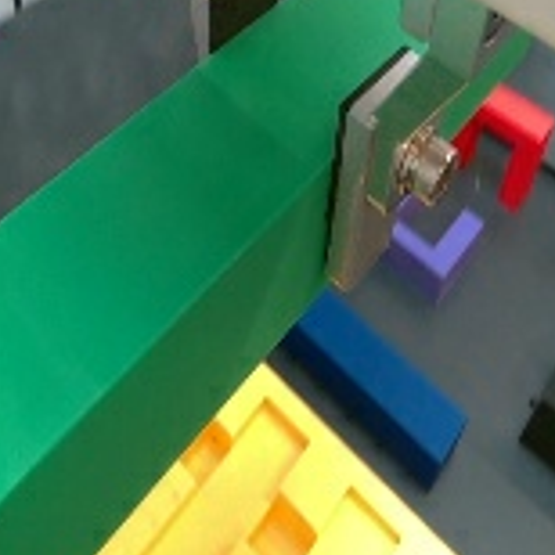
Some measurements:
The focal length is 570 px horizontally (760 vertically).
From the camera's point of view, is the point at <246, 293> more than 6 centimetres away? Yep.
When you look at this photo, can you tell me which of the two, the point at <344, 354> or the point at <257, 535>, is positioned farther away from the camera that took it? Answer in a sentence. As for the point at <344, 354> and the point at <257, 535>, the farther away is the point at <344, 354>.
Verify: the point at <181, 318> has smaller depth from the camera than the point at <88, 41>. Yep.
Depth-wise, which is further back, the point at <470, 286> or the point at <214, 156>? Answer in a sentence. Seen from the camera, of the point at <470, 286> and the point at <214, 156> the further one is the point at <470, 286>.
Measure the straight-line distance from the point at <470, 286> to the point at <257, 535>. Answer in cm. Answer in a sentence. A string stretched from the point at <470, 286> to the point at <257, 535> would measure 26.5 centimetres.
